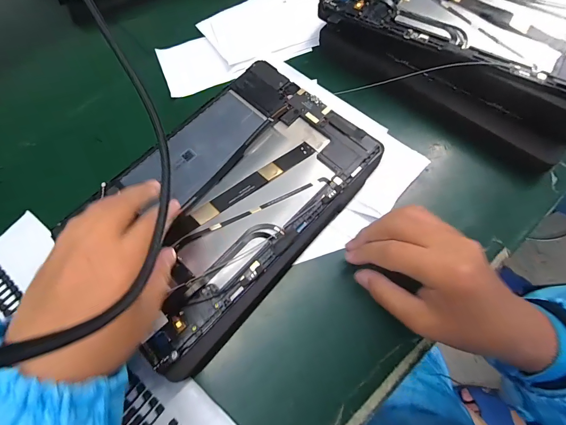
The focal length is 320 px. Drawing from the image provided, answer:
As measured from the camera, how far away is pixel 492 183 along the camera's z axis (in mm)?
273

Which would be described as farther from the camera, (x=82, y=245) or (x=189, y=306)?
(x=189, y=306)

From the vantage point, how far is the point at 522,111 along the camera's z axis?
0.260 meters

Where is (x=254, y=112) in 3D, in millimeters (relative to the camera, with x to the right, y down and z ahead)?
(-26, -91, 288)

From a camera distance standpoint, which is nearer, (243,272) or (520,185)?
(243,272)

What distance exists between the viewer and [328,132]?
274 mm

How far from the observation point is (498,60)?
25.5cm

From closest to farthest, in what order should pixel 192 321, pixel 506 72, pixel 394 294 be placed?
1. pixel 394 294
2. pixel 192 321
3. pixel 506 72

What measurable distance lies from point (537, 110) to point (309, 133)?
0.182m

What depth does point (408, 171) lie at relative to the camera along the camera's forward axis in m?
0.278

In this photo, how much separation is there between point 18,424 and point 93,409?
0.028 meters

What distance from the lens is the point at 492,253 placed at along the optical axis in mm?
253

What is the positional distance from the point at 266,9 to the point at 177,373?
37.7cm

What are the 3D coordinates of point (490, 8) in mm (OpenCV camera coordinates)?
(180, -177, 274)

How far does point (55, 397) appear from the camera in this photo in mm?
143

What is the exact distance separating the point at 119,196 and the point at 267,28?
0.256 metres

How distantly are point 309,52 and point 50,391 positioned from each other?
1.138 feet

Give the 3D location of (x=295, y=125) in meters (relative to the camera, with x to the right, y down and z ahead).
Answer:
(0.011, -0.077, 0.280)

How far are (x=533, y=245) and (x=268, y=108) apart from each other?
3.539 feet

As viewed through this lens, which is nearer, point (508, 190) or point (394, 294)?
point (394, 294)

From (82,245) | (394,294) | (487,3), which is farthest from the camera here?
(487,3)

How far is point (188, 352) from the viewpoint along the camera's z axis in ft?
0.727

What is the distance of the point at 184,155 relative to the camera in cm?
27.6
